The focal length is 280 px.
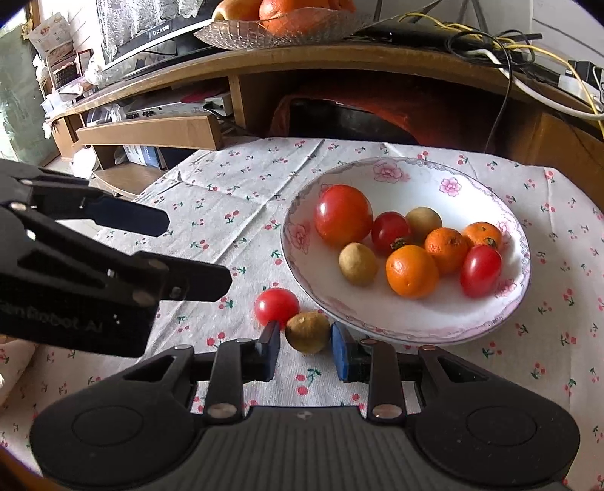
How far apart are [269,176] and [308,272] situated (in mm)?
167

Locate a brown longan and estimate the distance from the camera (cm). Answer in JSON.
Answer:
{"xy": [308, 331], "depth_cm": 14.2}

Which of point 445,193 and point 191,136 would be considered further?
point 191,136

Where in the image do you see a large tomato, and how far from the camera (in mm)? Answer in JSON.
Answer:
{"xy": [342, 215], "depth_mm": 188}

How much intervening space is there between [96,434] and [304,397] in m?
0.126

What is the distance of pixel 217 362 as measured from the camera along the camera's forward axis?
0.080 m

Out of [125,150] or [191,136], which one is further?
[125,150]

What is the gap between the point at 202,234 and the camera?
25.3 centimetres

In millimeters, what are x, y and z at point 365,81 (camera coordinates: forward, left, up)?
(374, -99, 289)

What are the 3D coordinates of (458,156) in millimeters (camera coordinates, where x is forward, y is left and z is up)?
(268, -175, 120)

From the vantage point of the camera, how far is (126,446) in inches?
1.51

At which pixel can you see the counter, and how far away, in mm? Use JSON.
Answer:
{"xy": [234, 181], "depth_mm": 307}

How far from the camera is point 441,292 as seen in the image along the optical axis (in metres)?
0.172

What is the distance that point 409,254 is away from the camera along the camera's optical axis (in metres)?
0.163

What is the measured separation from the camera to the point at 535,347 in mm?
139

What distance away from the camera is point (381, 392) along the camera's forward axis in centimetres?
6.6

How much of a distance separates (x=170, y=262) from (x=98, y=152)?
3.189 ft

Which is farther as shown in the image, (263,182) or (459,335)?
(263,182)

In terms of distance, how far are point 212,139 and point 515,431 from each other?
42.8cm

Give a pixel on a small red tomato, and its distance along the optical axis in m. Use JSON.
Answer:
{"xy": [276, 307], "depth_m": 0.169}

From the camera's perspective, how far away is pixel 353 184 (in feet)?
0.796
